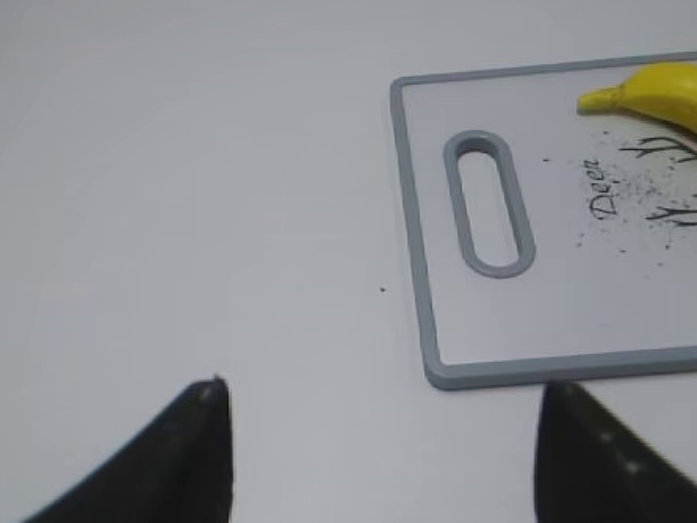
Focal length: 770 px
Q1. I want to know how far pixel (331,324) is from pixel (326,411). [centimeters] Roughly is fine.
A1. I get 5 centimetres.

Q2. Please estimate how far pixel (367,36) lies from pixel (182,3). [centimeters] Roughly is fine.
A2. Estimated: 15 centimetres.

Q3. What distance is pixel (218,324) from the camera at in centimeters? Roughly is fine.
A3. It's about 41 centimetres away.

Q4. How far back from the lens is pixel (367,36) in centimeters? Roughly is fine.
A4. That's 55 centimetres.

